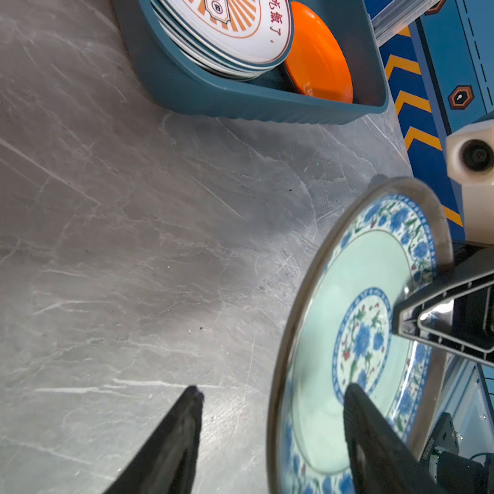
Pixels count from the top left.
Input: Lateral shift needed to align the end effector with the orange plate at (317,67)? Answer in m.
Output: right 0.07 metres
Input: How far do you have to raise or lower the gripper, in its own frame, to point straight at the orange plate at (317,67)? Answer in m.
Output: up 0.12 metres
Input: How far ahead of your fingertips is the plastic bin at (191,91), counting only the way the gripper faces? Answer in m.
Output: approximately 0.18 metres
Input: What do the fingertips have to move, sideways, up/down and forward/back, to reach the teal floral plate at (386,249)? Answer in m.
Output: right 0.06 metres, up 0.02 metres, forward 0.06 metres
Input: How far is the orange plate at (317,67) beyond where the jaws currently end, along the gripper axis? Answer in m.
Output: approximately 0.40 metres
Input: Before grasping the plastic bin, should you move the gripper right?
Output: no
